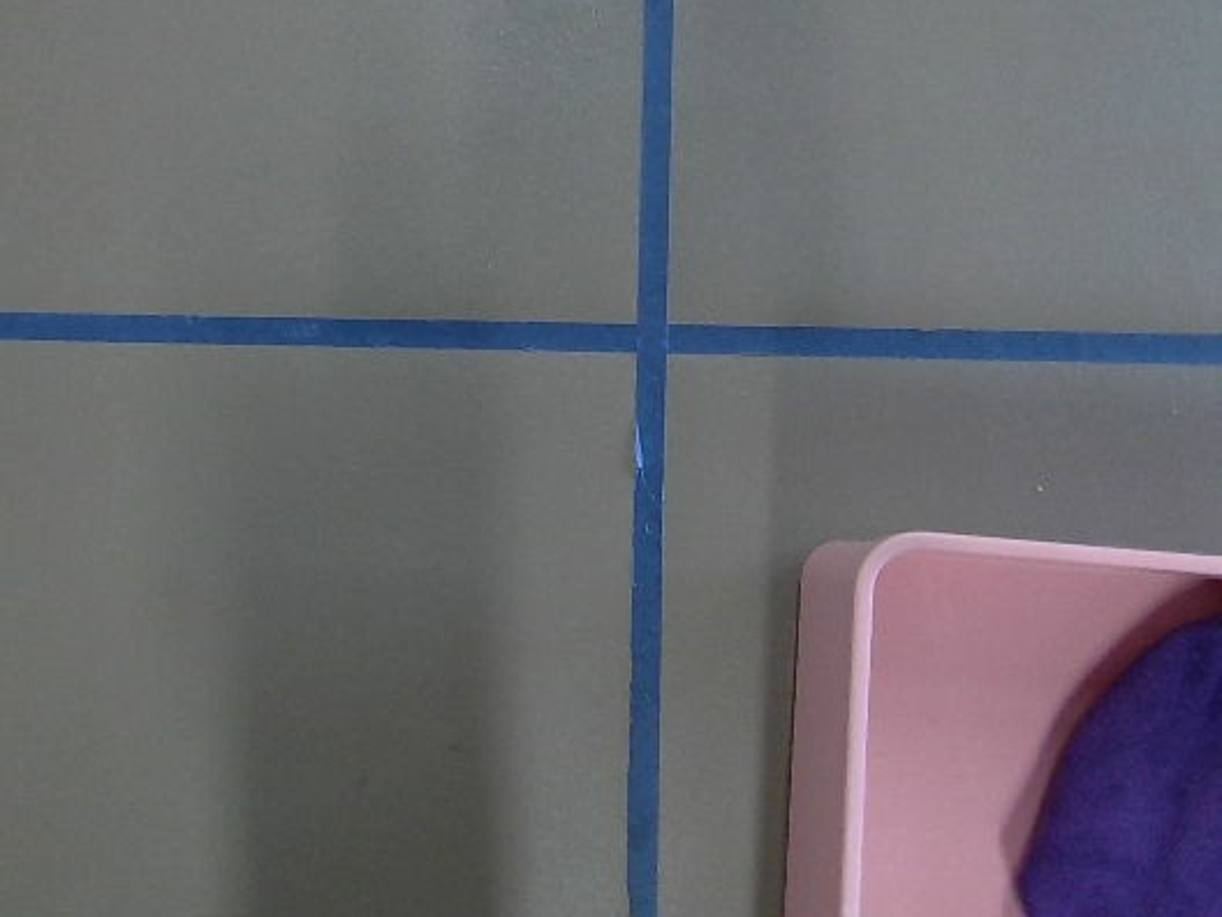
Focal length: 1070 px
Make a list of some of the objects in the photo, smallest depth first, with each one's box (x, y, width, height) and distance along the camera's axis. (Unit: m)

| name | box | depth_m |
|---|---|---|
| purple cloth | [1018, 621, 204, 296] | 0.316 |
| pink plastic bin | [785, 533, 437, 384] | 0.346 |

